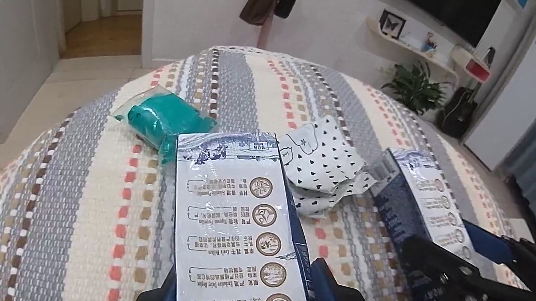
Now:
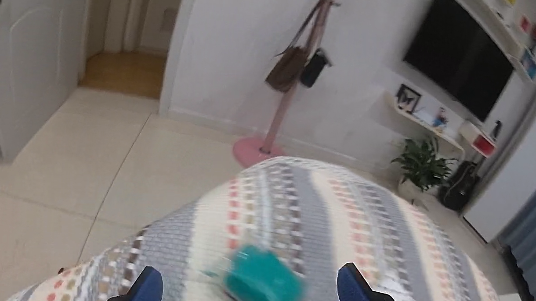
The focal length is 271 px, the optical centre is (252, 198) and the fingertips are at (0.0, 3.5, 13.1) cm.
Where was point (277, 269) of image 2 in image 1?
[178, 104]
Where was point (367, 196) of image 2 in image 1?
[307, 70]
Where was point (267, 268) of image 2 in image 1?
[166, 102]
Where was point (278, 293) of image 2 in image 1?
[171, 119]
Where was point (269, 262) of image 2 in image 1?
[171, 98]
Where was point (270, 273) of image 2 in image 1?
[168, 104]
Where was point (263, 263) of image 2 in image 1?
[165, 99]
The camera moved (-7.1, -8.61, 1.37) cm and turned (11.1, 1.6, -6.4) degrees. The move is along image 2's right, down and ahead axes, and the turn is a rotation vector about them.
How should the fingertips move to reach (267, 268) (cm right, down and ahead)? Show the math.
Same point in image 1: (166, 102)
Lens distortion: too large to triangulate
Depth by eye ≈ 17.6 cm
Right of the camera ≈ 1.0 cm
Down from the camera ≈ 4.7 cm
Offset = (right, down, depth) - fingertips = (1.0, 4.7, 17.6) - (0.0, 3.5, 13.1) = (1.0, 1.2, 4.5) cm
Between the fingers? no
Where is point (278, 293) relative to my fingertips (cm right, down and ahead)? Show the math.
Same point in image 1: (171, 119)
Lens distortion: too large to triangulate
Depth by eye ≈ 16.5 cm
Right of the camera ≈ 1.7 cm
Down from the camera ≈ 6.1 cm
Offset = (right, down, depth) - fingertips = (1.7, 6.1, 16.5) - (0.0, 3.5, 13.1) = (1.7, 2.6, 3.4) cm
Between the fingers? no
